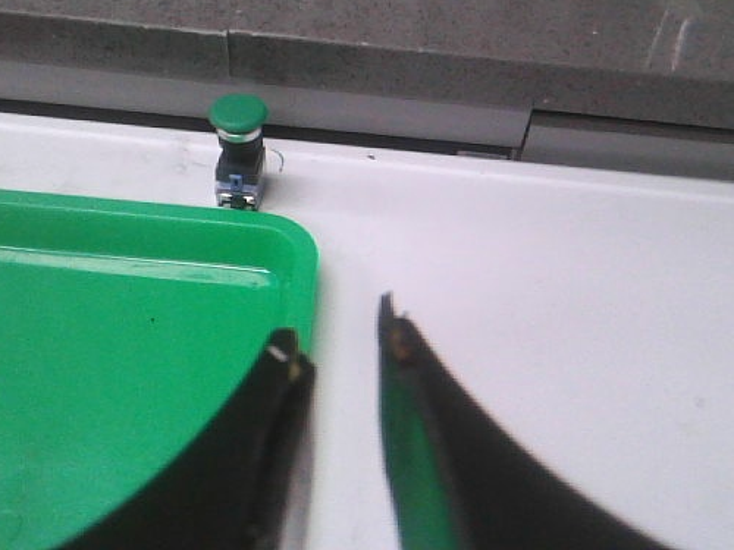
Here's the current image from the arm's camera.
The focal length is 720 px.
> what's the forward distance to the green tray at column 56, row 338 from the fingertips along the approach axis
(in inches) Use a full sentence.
The axial distance from the jaws to the green tray at column 56, row 338 is 10 in.
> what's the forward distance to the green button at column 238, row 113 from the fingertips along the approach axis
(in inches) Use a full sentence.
The axial distance from the jaws to the green button at column 238, row 113 is 14 in.
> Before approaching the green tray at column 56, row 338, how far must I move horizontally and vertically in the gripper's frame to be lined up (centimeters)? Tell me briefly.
Shift 16 cm to the left and 16 cm down.
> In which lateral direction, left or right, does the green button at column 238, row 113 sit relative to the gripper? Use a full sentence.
Compared with the jaws, the green button at column 238, row 113 is off to the left.
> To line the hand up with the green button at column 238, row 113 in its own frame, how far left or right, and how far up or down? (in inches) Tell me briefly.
Move 3 in to the left and 2 in down.
